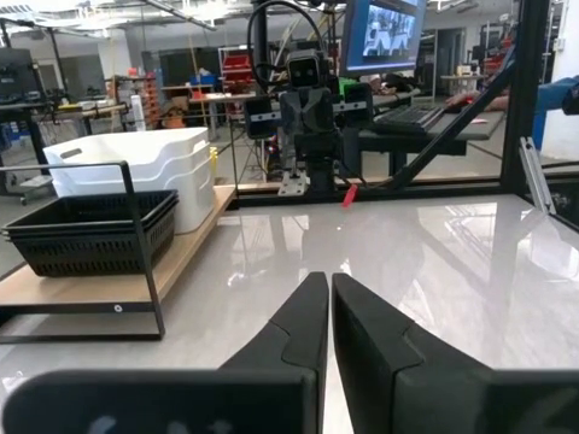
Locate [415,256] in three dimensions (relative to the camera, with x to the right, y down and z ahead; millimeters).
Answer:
(168, 52, 518)

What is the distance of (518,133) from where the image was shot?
69.8cm

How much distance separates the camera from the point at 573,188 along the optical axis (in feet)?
2.382

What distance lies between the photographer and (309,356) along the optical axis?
0.061 meters

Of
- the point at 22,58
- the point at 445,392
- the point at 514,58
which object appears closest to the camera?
the point at 445,392

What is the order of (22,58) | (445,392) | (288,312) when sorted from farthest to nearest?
(22,58) → (288,312) → (445,392)

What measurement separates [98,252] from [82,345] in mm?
98

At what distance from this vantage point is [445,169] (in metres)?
0.752

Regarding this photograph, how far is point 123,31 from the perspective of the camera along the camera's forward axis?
3315 mm

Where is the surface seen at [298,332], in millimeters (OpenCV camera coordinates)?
(2, 21, 69)

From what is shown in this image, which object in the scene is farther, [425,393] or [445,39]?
[445,39]

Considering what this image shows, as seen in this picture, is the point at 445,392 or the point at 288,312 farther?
the point at 288,312

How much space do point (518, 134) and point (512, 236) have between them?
0.251m

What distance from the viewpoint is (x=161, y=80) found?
3.450 metres

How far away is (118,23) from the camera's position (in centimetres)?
325.8

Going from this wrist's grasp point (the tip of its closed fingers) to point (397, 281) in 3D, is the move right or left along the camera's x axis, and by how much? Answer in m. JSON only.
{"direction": "right", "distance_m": 0.118}

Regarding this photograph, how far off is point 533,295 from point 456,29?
10.406 feet

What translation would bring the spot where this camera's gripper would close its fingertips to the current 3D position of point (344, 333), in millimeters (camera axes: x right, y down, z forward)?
(1, 6, -23)

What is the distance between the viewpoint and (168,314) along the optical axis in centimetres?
44.7

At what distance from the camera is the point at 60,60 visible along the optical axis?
3.300 meters

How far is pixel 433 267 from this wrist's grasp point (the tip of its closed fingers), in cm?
42.2

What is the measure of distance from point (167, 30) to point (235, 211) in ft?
10.560

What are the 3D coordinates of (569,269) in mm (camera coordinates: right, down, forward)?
(346, 65, 473)

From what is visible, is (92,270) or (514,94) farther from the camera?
(514,94)

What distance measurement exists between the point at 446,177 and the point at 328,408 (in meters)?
0.558

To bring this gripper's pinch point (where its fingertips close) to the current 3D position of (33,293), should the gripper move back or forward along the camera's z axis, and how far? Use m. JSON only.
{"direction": "forward", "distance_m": 0.317}

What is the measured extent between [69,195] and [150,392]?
55.5 cm
